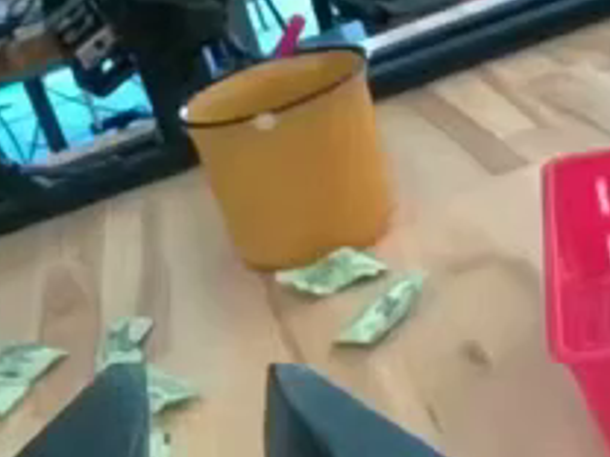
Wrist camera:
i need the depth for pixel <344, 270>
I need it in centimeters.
51.2 centimeters, roughly.

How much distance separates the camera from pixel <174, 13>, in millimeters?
Estimated at 555 millimeters.

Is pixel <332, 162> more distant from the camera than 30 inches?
no

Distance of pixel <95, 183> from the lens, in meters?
Close to 0.748 meters.

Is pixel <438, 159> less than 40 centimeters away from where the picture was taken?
no

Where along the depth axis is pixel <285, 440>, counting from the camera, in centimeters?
It's 9.3 centimeters away.

